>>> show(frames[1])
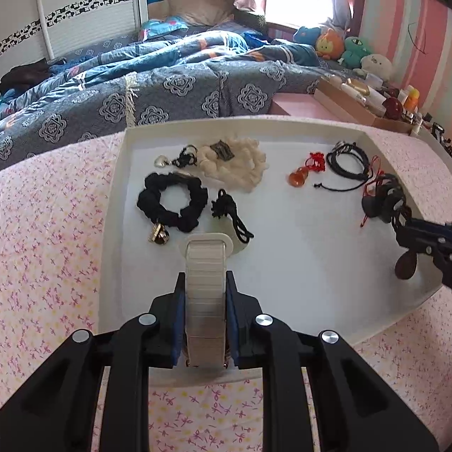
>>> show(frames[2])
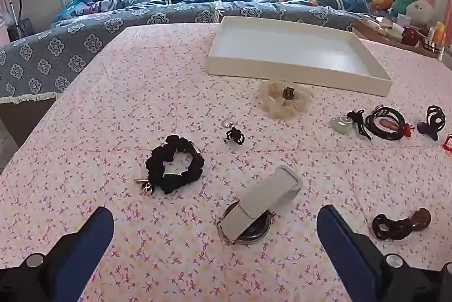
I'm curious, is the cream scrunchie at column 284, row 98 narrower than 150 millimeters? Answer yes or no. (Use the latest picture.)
Yes
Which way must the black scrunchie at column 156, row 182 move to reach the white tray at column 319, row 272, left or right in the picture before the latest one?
Right
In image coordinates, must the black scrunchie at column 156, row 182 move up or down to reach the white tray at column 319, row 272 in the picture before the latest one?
Down
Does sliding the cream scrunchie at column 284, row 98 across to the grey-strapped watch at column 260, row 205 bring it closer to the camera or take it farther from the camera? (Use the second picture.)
Closer
